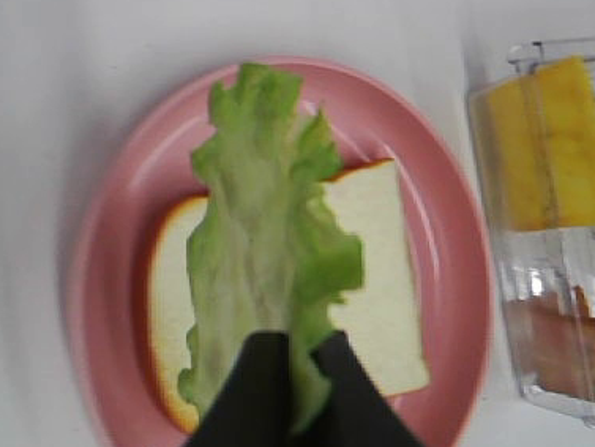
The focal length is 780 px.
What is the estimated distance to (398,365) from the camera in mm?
358

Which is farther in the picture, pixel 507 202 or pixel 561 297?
pixel 507 202

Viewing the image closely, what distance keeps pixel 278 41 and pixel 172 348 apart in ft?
0.515

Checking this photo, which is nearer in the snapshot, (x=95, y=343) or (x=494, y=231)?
(x=95, y=343)

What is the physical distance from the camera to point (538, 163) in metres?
0.393

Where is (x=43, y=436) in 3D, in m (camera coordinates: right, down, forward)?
(-0.096, 0.080, 0.301)

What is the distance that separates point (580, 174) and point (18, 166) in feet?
0.836

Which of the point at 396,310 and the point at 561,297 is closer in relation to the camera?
the point at 396,310

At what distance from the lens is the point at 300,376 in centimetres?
10.4

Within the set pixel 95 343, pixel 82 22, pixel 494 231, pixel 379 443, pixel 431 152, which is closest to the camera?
pixel 379 443

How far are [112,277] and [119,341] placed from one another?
25 millimetres

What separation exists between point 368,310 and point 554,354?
0.121 m

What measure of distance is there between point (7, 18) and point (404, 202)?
202 millimetres

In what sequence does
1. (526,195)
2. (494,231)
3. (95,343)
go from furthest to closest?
1. (494,231)
2. (526,195)
3. (95,343)

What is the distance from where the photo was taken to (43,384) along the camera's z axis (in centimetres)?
30.1

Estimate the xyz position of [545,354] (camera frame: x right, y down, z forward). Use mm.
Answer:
(131, 69, 419)

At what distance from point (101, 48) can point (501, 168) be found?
22.2 centimetres

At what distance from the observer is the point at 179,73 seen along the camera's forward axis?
34.1 cm

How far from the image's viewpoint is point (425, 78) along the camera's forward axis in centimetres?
41.9

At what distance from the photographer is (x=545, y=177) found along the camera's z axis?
39.1 centimetres

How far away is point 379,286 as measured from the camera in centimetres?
35.5

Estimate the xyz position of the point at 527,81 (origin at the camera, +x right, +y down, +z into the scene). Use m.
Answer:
(0.116, -0.071, 0.390)

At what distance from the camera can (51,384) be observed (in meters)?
0.303
